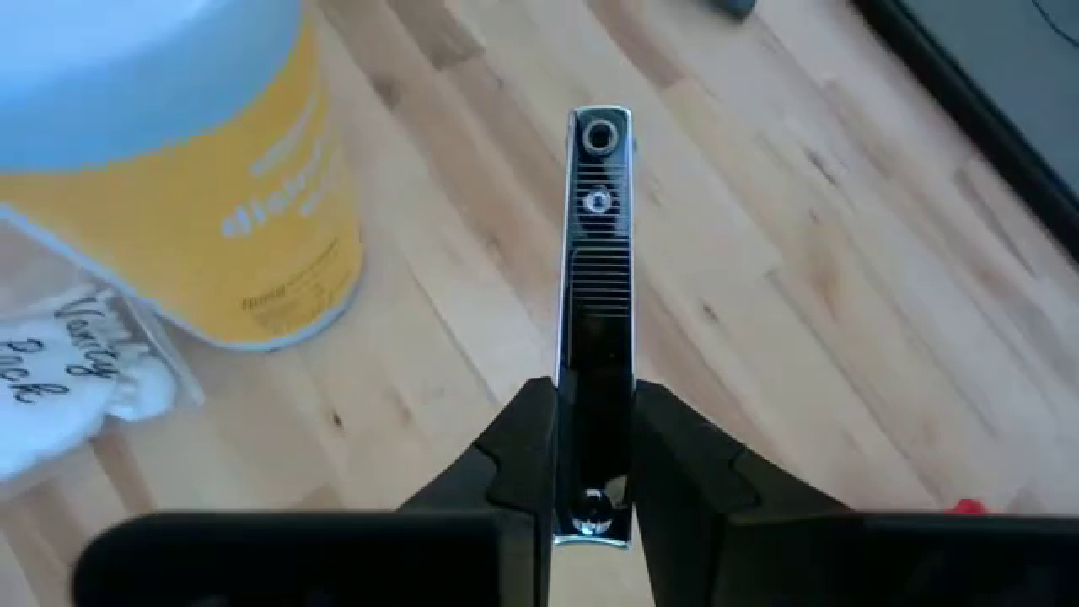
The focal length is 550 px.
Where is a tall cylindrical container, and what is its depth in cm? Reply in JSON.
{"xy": [174, 179], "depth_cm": 13.5}
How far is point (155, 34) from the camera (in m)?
0.106
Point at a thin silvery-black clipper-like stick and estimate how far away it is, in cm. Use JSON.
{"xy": [594, 373], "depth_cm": 10.2}
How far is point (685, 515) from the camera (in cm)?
7.0
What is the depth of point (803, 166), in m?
0.406
